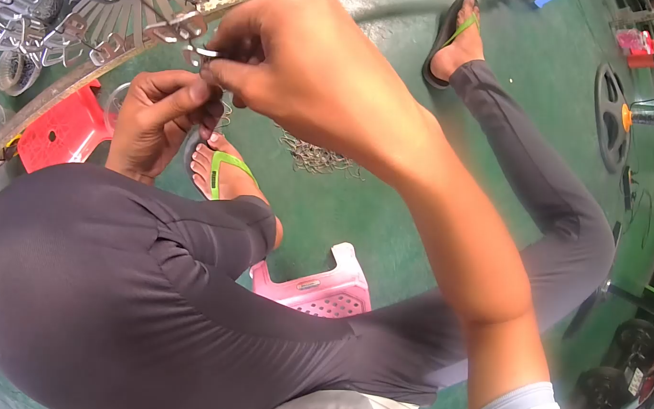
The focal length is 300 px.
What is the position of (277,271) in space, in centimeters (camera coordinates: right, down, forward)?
(-10.4, 14.5, 61.8)

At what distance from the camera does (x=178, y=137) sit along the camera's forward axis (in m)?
0.26

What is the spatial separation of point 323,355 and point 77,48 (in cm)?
46.4

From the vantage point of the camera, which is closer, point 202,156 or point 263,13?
point 263,13

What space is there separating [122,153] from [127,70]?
0.43 metres

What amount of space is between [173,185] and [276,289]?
0.29m

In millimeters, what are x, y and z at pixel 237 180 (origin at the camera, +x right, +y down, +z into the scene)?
(-154, -41, 492)

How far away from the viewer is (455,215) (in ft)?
0.54

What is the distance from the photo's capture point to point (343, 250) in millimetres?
622

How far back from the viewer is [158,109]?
198mm

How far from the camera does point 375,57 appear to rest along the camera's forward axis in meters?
0.14

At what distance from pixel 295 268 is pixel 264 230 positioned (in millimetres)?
209

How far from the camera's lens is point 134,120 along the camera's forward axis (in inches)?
7.72

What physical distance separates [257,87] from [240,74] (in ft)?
0.07

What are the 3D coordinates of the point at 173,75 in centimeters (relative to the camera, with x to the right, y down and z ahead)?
(-12.9, -11.0, 20.8)

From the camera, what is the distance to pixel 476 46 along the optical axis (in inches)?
20.55

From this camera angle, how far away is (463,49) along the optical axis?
0.53m

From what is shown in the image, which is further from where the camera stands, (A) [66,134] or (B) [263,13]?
(A) [66,134]

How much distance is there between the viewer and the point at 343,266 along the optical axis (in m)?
0.55

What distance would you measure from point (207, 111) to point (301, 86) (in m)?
0.14
